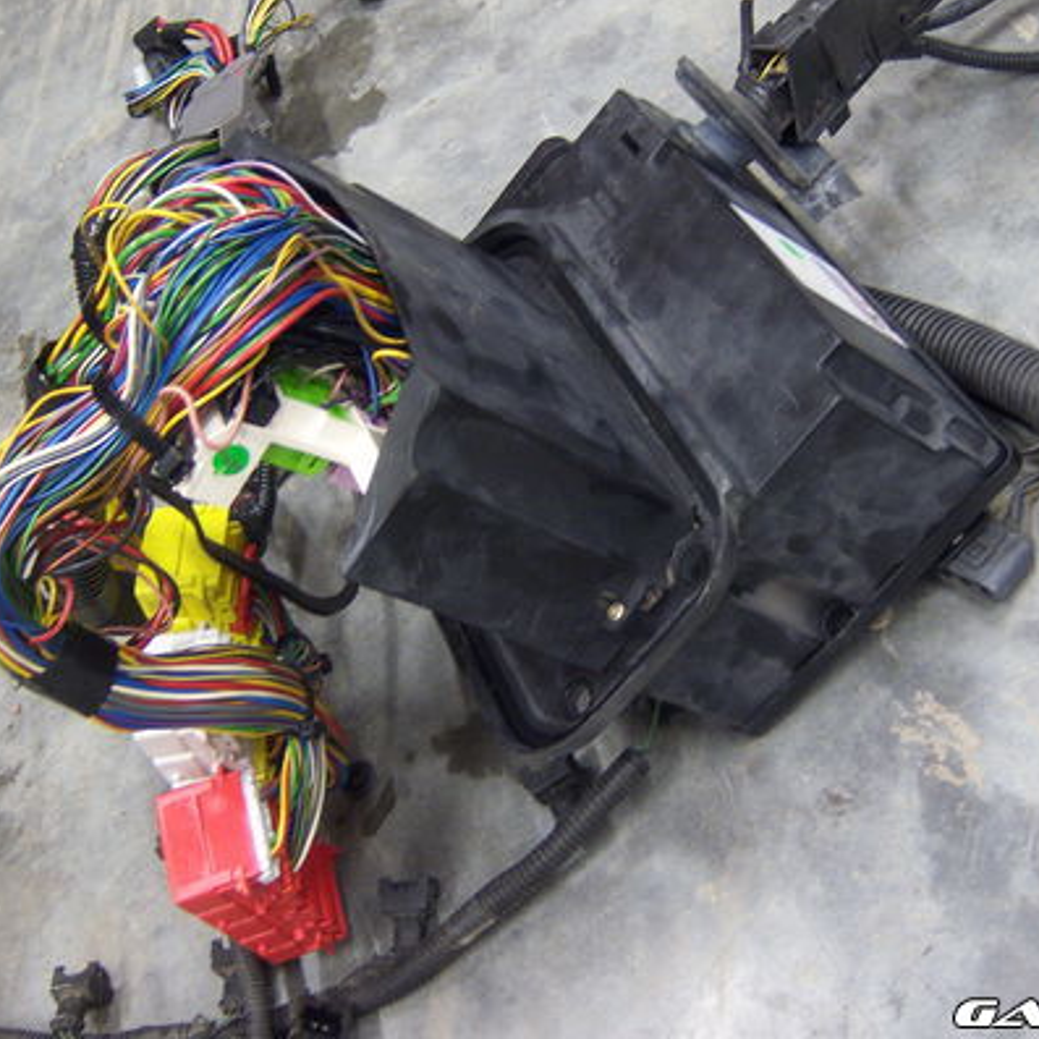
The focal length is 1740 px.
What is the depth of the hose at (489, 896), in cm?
71.0
